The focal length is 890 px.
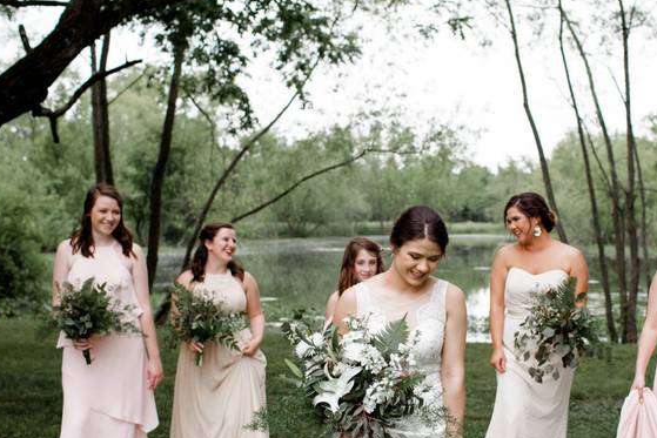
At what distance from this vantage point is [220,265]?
7637 mm

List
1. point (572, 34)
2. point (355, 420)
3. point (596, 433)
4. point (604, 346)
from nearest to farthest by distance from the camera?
point (355, 420), point (604, 346), point (596, 433), point (572, 34)

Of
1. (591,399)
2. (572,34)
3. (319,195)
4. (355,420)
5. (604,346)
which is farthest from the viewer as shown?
(319,195)

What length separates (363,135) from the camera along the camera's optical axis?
79.0 ft

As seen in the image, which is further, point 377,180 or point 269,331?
point 377,180

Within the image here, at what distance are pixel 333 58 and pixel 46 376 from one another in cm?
702

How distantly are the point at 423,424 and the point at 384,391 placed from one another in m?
0.39

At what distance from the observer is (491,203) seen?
54328mm

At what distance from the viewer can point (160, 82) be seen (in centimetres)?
1984

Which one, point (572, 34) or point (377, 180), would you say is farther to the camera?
point (377, 180)

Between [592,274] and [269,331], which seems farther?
[592,274]

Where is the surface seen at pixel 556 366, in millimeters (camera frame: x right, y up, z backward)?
(1760, -1143, -6732)

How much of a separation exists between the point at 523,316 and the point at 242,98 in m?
10.0

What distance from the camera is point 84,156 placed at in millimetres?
48319

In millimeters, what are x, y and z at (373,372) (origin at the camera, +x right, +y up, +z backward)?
(204, -704, -4055)

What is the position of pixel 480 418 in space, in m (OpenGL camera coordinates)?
(1.86, -2.45, -10.75)

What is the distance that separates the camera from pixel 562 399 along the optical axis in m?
6.80

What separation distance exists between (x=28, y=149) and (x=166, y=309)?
3620 centimetres

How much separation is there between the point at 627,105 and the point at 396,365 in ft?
66.6

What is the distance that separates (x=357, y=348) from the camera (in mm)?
4100

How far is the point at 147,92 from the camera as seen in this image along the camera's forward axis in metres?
49.1

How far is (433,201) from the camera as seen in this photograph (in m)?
39.6

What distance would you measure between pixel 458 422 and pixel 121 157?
1626 inches
